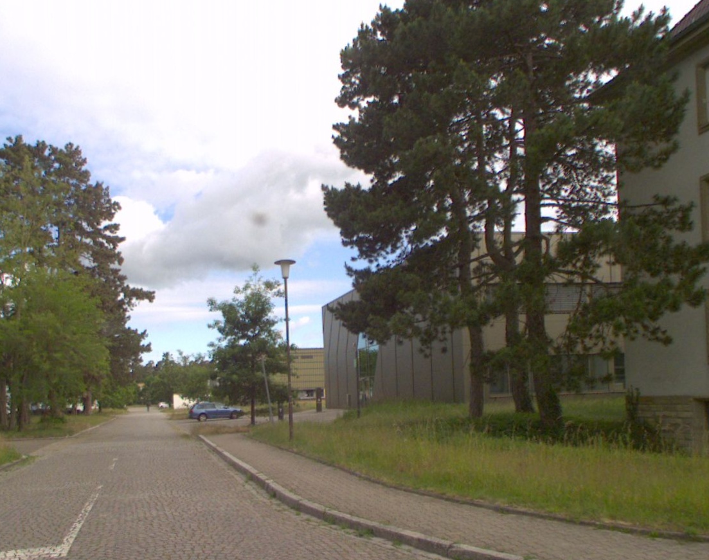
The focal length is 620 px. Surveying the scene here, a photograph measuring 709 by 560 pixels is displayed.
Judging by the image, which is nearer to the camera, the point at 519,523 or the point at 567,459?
the point at 519,523

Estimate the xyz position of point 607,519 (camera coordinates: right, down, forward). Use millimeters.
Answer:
(2740, 2621, 7122)

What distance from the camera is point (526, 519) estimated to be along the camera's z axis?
24.3 feet

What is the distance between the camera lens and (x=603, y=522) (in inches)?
277

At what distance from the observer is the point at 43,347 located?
27.6 metres

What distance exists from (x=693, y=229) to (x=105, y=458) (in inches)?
706

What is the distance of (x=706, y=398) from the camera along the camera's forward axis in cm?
2124

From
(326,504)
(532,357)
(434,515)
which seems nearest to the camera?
(434,515)

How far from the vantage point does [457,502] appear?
27.7 feet

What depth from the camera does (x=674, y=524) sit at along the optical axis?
22.2ft

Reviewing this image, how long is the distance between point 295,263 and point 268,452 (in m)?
5.74

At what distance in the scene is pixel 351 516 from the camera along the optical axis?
7.74m

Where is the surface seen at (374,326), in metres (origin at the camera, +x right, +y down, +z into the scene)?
(0.46, 1.38, 18.90)

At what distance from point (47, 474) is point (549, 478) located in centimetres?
1090

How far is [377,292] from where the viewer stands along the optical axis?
20383 millimetres

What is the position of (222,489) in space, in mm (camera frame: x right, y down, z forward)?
(-2391, 3685, 10594)

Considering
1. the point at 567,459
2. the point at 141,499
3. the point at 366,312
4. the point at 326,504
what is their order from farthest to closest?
the point at 366,312 > the point at 567,459 > the point at 141,499 > the point at 326,504

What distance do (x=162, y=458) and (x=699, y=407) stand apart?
1683 centimetres

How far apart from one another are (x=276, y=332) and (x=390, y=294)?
505 inches

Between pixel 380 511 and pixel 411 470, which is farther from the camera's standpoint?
pixel 411 470

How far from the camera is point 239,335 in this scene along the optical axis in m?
30.7

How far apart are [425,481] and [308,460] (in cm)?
478

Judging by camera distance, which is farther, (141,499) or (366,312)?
(366,312)
